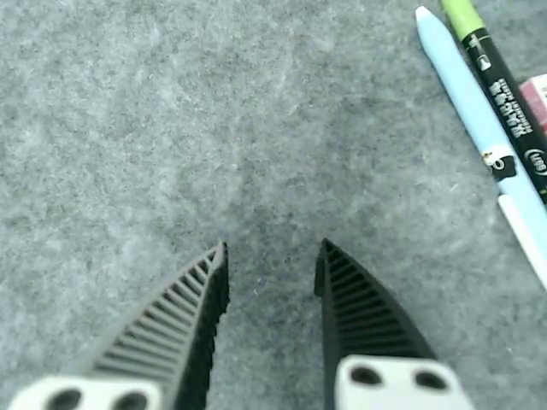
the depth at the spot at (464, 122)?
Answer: About 15.8 cm.
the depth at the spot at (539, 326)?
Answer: About 14.5 cm.
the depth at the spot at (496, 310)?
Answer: About 14.7 cm.
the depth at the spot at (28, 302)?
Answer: About 15.7 cm.
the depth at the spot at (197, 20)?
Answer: About 17.5 cm.
